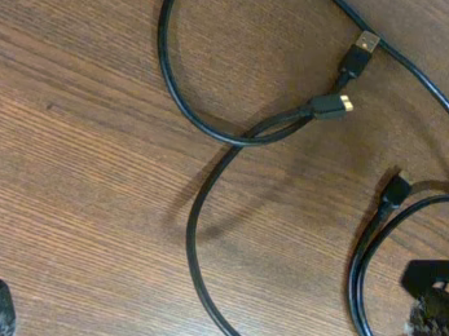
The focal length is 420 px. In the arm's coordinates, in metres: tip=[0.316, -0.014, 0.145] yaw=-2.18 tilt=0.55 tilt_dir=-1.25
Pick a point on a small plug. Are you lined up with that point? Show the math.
Small plug: at (330, 106)
Where the gripper would land: (127, 210)
Error right in the image ≈ 0.129 m
Error up in the image ≈ 0.065 m
Image right, in the arm's axes = (cos(yaw), sin(yaw)) = (cos(-2.18), sin(-2.18)) = (-0.572, -0.820)
Image up, in the arm's axes = (-sin(yaw), cos(yaw)) = (0.820, -0.572)
Move = error right × image right + error up × image up = 0.129 × (-0.572, -0.820) + 0.065 × (0.820, -0.572) = (-0.020, -0.143) m
New position = tip + move = (0.316, -0.014) + (-0.020, -0.143) = (0.296, -0.157) m
Distance to move = √((-0.020)² + (-0.143)²) = 0.144 m
Lined up (within 0.02 m)? 0.144 ≥ 0.02, so no
